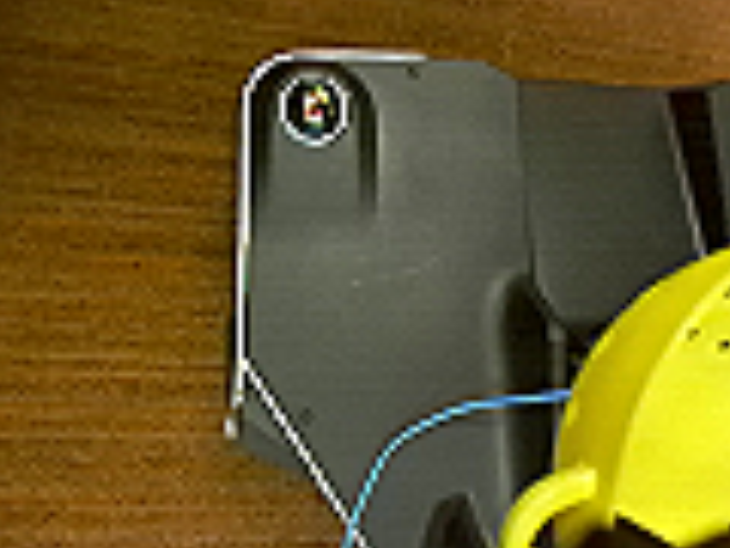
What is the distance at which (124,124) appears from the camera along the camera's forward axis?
0.552 meters

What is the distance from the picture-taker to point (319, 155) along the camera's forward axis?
44.7 centimetres

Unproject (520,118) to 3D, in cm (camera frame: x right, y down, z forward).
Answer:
(13.5, -13.5, 47.1)

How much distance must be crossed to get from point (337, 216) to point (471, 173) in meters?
0.118

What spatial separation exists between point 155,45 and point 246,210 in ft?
0.798

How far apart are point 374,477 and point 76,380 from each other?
0.324 metres

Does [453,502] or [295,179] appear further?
[295,179]

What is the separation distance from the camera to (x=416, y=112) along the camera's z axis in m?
0.463

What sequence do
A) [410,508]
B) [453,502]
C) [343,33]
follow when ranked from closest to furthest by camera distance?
[453,502]
[410,508]
[343,33]

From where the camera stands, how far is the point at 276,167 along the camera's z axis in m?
0.443

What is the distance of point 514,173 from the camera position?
0.459 metres

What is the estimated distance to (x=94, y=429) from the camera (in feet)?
1.799

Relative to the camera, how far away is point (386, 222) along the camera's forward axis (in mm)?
444

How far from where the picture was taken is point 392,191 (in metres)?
0.449

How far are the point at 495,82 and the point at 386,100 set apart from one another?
0.099 m

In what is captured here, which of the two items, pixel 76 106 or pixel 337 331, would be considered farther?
pixel 76 106

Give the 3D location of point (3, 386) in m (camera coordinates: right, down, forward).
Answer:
(-0.373, 0.117, 0.612)

